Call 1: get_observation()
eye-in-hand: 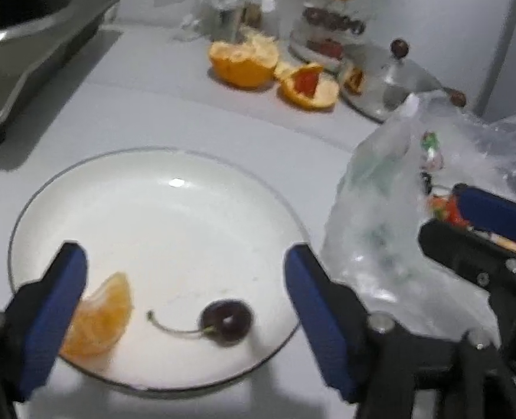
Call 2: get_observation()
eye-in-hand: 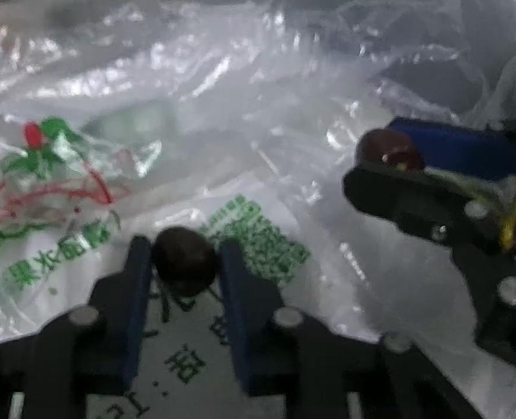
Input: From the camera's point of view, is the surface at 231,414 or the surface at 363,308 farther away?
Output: The surface at 363,308 is more distant.
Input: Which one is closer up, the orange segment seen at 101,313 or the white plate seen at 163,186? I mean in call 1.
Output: It looks like the orange segment is nearer.
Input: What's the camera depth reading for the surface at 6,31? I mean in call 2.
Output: Its depth is about 9.5cm.
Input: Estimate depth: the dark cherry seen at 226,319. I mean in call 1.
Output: Approximately 18.1cm.
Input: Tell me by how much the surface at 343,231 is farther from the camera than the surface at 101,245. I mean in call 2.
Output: Roughly 2.9cm farther from the camera.
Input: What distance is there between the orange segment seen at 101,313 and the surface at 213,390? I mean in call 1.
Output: They're about 7.5cm apart.
